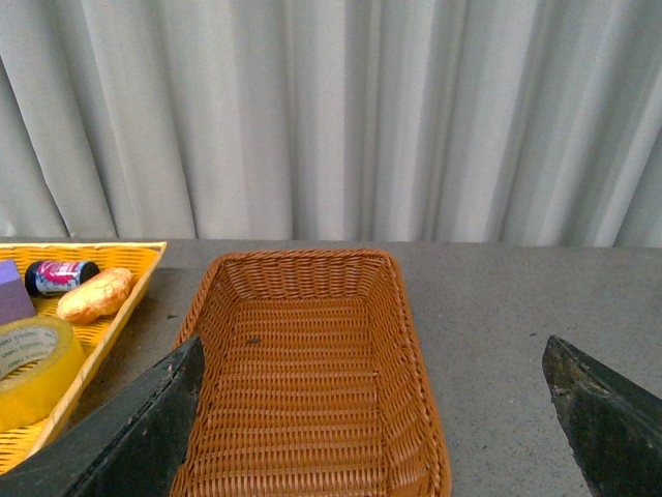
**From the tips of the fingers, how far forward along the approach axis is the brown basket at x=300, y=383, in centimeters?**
22.5 centimeters.

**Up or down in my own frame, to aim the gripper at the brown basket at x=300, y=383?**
Down.

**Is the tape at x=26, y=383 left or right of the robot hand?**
Left.

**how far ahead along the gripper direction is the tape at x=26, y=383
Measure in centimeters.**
18.8 centimeters.

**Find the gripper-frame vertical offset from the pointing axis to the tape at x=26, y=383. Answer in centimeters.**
22.1 centimeters down.

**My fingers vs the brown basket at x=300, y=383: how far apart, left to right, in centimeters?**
4.1 centimeters left.

